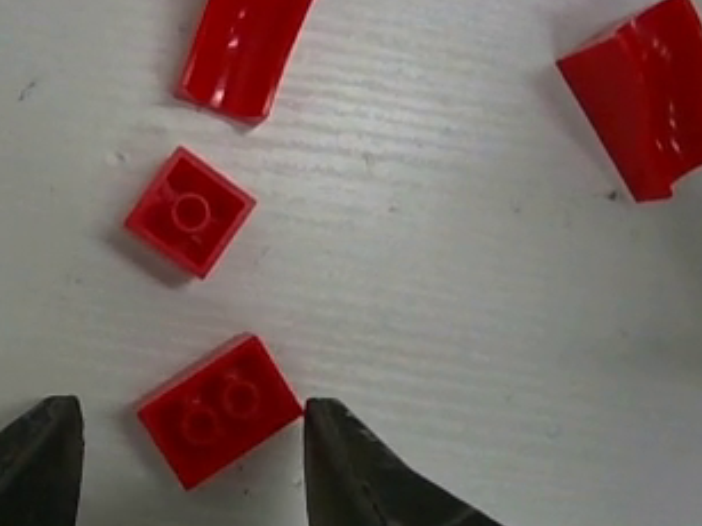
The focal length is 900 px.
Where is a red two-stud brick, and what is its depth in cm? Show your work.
Position in the image: (220, 410)
Endpoints: (159, 449), (277, 371)
Apparent size = √((277 − 159)² + (449 − 371)²) = 141 px
Real size ≈ 2.4 cm
Distance from the camera = focal length × real size ÷ apparent size = 900 × 2.4 ÷ 141 = 15.3 cm
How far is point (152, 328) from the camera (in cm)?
15.5
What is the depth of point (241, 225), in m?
0.157
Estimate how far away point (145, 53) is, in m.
0.153
